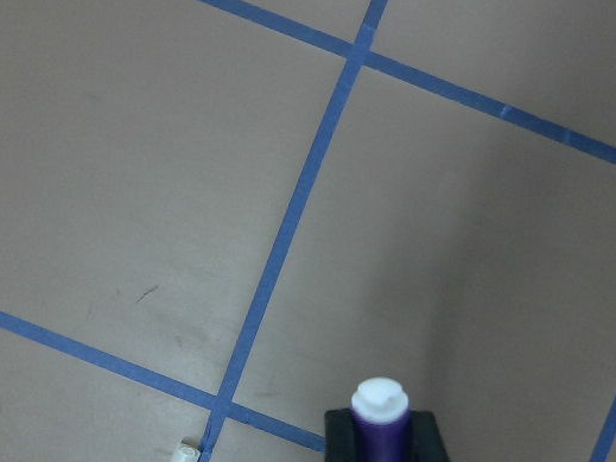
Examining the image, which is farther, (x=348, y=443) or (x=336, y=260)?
(x=336, y=260)

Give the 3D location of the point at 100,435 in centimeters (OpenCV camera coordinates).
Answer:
(-13.3, 13.2, 35.7)

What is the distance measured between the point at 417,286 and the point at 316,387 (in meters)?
0.091

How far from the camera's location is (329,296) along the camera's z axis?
35.1 centimetres

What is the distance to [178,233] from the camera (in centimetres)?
35.6

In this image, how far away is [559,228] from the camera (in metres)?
0.343

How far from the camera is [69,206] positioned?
0.360 metres

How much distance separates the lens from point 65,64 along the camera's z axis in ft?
1.184

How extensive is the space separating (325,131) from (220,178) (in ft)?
0.242

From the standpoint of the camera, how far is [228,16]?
1.167 ft

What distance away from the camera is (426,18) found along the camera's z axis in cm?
34.9

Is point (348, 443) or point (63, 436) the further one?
point (63, 436)

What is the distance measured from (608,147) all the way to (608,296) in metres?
0.094

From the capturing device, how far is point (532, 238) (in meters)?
0.344

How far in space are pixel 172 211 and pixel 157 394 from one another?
11.8 cm

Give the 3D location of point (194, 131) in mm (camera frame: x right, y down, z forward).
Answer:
(-72, -63, 356)

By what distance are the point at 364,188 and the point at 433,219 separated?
0.048 meters

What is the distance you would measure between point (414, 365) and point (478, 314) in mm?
52

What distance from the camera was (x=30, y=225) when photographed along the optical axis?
0.361m

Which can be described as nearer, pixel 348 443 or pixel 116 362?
pixel 348 443

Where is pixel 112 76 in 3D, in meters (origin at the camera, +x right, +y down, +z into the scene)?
(-0.124, -0.098, 0.359)
